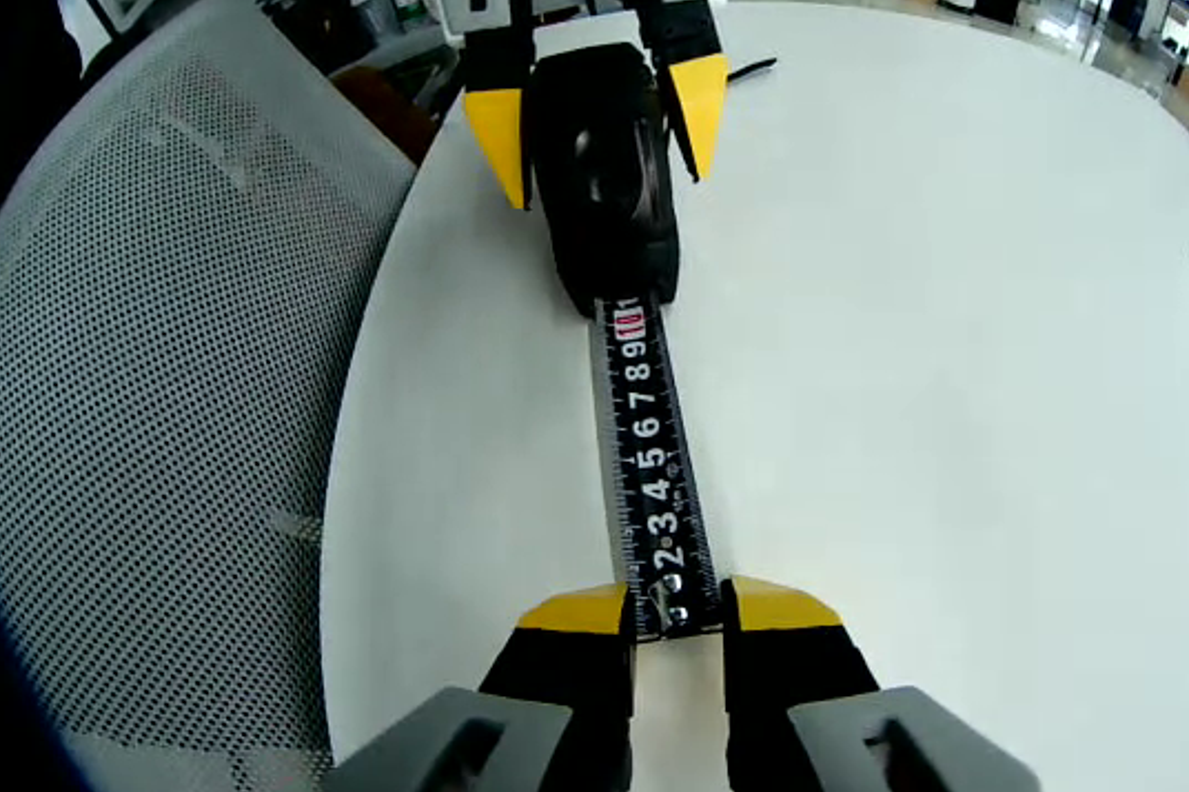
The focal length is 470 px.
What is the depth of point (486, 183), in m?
0.24
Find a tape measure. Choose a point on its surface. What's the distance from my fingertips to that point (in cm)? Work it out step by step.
Where the fingertips would meet: at (678, 580), depth ≈ 12.5 cm
Tape measure: at (664, 551), depth ≈ 11.9 cm
Forward = object depth − fingertip depth = 11.9 − 12.5 = -0.6 cm
Right of the fingertips ≈ -0.4 cm
Down from the fingertips ≈ -1.2 cm
Total distance = √(forward² + right² + down²) = √((-0.6)² + (-0.4)² + (-1.2)²) = 1.4 cm
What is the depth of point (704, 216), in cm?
20.8
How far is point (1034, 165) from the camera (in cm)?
23.2
